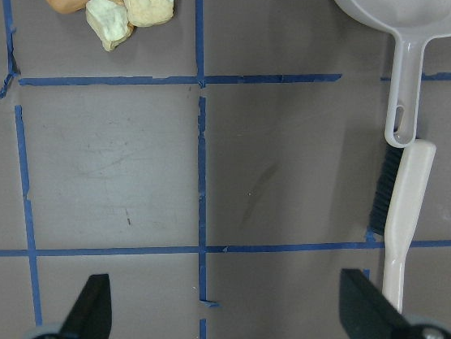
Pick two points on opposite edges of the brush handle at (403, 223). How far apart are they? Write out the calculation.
Actual size ~ 3.7 cm
Opposite edges: (386, 220), (415, 226)
Size in pixels = sqrt((415 - 386)**2 + (226 - 220)**2) = 30 px
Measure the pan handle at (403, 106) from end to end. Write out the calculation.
Actual size ~ 12.8 cm
Opposite edges: (398, 147), (412, 37)
Size in pixels = sqrt((412 - 398)**2 + (147 - 37)**2) = 111 px
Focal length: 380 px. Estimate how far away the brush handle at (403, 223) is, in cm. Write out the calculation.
Distance from the camera = focal length * actual size / size in pixels = 380 * 3.7 / 30 = 46.9 cm
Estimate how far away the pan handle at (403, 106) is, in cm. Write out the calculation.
Distance from the camera = focal length * actual size / size in pixels = 380 * 12.8 / 111 = 43.8 cm
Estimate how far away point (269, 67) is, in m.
0.487
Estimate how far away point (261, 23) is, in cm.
47.6
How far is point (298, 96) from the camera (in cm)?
49.6
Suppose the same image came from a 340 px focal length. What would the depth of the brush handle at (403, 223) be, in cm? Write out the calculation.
Distance from the camera = focal length * actual size / size in pixels = 340 * 3.7 / 30 = 41.9 cm
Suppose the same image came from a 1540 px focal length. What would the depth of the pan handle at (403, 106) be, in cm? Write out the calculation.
Distance from the camera = focal length * actual size / size in pixels = 1540 * 12.8 / 111 = 177.6 cm
